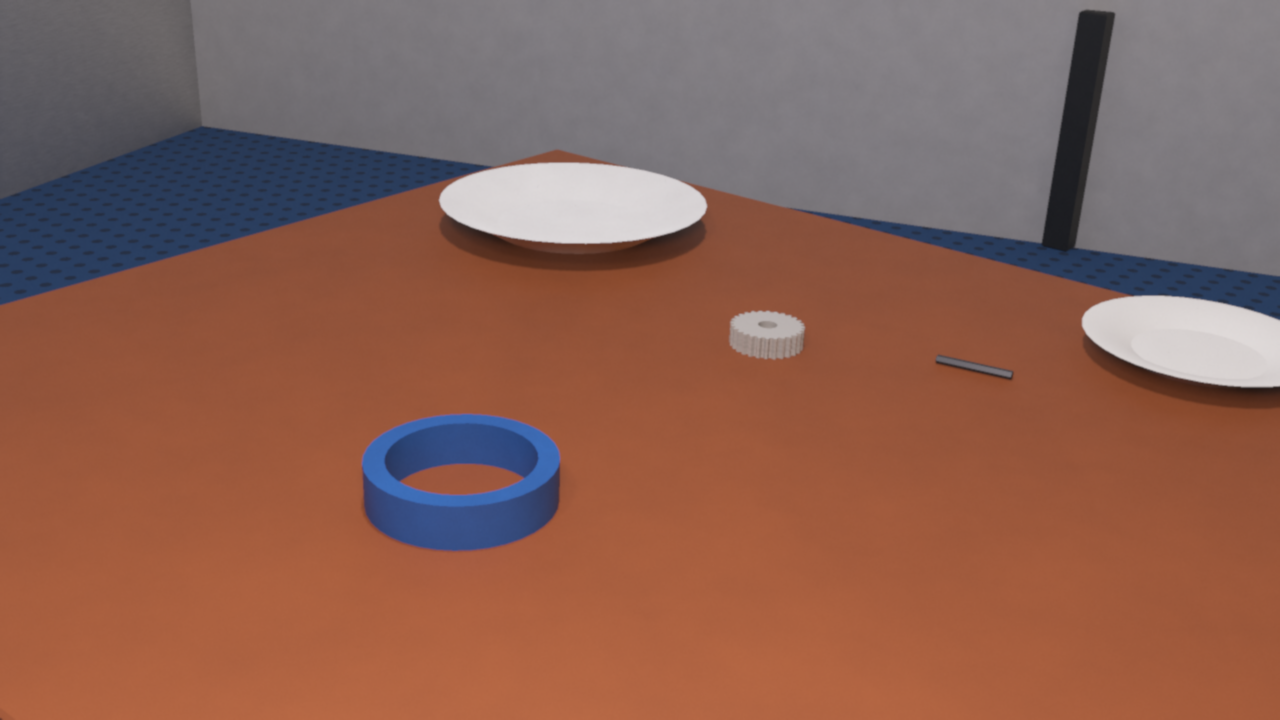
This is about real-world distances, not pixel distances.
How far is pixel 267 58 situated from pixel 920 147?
1.768 metres

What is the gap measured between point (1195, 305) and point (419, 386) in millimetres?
532

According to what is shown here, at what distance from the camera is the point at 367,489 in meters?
0.668

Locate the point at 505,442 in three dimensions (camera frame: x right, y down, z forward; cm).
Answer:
(-7.0, 4.3, 72.0)

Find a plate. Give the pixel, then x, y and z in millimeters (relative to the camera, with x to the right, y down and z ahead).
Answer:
(573,206), at (-55, -126, 1134)

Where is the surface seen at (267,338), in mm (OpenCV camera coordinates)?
(-236, -14, 873)

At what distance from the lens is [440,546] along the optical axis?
651mm

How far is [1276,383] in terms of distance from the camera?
82.9cm

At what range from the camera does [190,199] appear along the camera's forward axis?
10.735 ft

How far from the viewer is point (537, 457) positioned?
696 millimetres

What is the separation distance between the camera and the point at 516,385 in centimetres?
82.3

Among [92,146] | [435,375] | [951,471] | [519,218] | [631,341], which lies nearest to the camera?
[951,471]

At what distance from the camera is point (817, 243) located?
108.3cm

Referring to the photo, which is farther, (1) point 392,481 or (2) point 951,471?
(2) point 951,471

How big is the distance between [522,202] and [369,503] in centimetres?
50.9

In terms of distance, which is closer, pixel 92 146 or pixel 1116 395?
pixel 1116 395

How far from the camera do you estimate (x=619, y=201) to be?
114.5 cm

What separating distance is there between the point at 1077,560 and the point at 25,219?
9.624 ft
